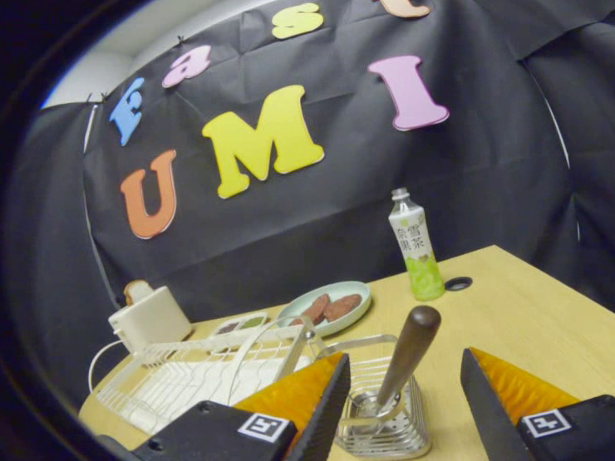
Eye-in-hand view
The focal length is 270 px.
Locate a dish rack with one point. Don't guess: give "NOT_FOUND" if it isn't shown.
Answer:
(x=198, y=371)
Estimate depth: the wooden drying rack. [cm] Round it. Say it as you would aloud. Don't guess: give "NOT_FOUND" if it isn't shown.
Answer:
NOT_FOUND
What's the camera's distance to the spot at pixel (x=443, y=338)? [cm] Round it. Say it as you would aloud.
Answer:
twenty-nine centimetres
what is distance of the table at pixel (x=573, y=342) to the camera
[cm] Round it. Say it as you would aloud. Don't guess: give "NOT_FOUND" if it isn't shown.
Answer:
fifteen centimetres
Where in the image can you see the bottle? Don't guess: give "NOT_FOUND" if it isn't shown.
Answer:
(x=416, y=247)
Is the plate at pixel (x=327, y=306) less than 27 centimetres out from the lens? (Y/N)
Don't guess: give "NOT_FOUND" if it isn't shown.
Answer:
N
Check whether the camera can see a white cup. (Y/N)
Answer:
N
